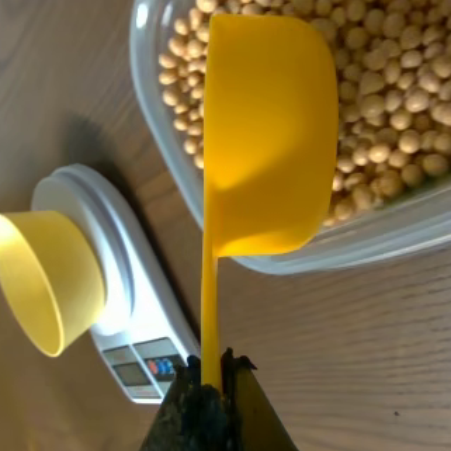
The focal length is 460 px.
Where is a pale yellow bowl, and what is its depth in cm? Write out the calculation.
Pixel: (42, 253)
Endpoints: (24, 212), (75, 339)
Size in the image = √((75 - 24)² + (339 - 212)²) = 137 px
True size ≈ 9.9 cm
Depth = focal length × true size / size in the image = 460 × 9.9 / 137 = 33.2 cm
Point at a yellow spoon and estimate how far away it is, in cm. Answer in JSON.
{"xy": [270, 93], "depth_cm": 11.1}
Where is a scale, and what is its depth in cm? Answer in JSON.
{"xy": [145, 342], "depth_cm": 36.8}
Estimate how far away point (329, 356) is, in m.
0.252
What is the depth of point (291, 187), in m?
0.112
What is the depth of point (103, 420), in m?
0.587
